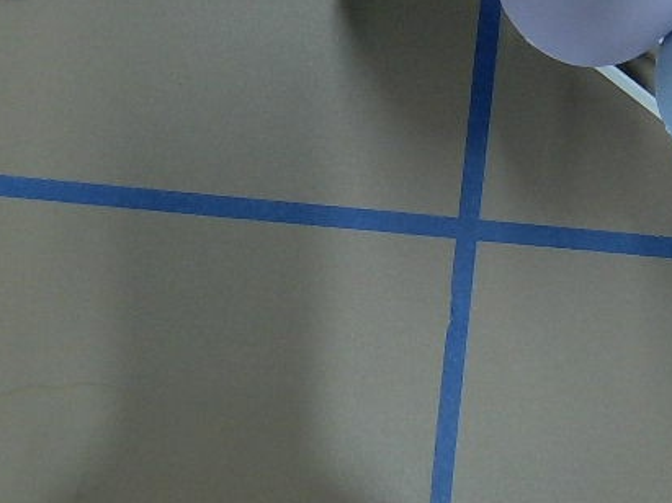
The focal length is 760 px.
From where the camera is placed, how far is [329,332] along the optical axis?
35.7cm

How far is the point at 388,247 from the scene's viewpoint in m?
0.354

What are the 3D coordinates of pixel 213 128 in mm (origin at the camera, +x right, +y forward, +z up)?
(-57, 361, 58)

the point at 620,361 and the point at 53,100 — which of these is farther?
the point at 53,100

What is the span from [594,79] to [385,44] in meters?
0.099

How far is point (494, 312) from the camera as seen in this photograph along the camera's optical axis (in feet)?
1.146

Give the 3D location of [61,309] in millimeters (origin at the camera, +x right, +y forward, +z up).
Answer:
(-129, 369, -28)

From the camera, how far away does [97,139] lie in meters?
0.366

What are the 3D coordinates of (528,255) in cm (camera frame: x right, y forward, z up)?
(9.0, 34.8, -0.2)

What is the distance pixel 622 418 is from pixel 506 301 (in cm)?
7.8

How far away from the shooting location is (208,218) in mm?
362

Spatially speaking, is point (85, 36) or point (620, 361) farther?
point (85, 36)

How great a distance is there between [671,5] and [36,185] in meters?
0.285

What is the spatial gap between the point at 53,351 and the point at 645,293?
28.0 cm

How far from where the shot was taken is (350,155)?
1.165 ft

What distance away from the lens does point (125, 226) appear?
366mm

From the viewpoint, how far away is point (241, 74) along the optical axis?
36.0cm

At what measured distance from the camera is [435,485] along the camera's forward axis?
0.353 meters

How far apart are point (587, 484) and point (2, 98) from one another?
12.96 inches

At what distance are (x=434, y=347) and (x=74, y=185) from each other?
0.606 ft
